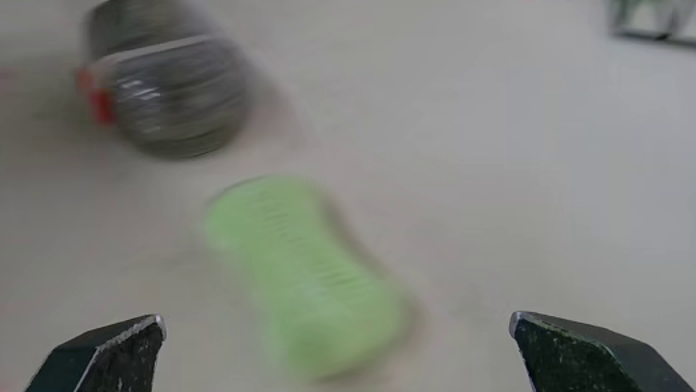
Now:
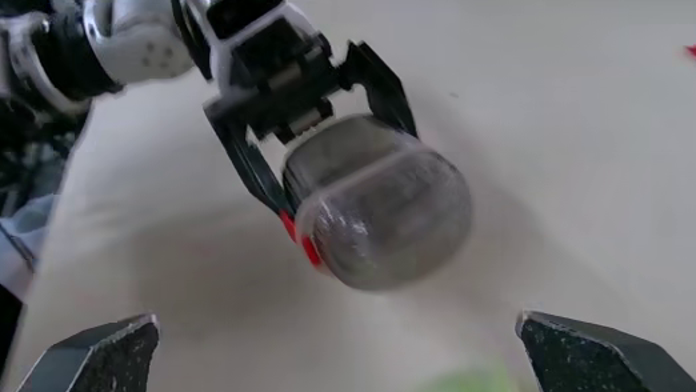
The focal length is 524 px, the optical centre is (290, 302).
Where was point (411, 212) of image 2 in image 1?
moved
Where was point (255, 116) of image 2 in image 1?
out of view
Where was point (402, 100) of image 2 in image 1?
out of view
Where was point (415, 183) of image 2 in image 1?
moved
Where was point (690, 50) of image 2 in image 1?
out of view
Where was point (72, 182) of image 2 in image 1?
out of view
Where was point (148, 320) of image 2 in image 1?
on the gripper
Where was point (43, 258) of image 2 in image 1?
out of view
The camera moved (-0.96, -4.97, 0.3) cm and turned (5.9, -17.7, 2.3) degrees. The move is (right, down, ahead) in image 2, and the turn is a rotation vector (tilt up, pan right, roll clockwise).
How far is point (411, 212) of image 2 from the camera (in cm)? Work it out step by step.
In image 1: it moved, so can't triangulate
Estimated depth ≈ 21.1 cm
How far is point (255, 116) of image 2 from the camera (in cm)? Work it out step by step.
In image 1: out of view, so can't triangulate
Estimated depth ≈ 27.2 cm
